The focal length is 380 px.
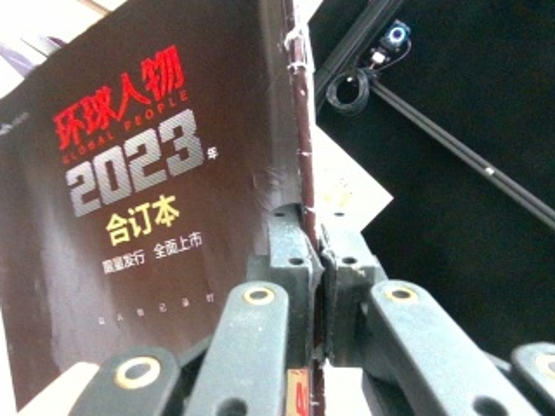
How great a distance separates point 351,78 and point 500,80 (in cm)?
52.0

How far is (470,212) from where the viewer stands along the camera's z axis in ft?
4.141

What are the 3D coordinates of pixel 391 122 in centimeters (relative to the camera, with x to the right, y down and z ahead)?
(43.2, -32.6, 143.2)

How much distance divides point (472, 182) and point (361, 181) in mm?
1092

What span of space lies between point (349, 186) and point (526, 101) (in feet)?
3.770

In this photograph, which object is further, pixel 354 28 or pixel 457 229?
pixel 354 28

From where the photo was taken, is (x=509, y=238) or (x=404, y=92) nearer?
(x=509, y=238)

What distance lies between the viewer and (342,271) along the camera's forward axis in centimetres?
7.9

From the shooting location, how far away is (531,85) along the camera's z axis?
1.177 m

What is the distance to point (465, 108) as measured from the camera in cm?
128.0

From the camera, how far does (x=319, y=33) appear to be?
4.873ft

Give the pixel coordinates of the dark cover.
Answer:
(125,215)

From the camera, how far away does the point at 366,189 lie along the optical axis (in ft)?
1.111

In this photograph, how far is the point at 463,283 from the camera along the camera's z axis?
1263mm

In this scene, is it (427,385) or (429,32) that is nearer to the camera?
(427,385)

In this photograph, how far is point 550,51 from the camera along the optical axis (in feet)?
3.782

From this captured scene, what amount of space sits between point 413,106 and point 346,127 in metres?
0.274

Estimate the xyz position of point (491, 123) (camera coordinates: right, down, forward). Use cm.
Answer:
(70.5, -27.6, 123.4)
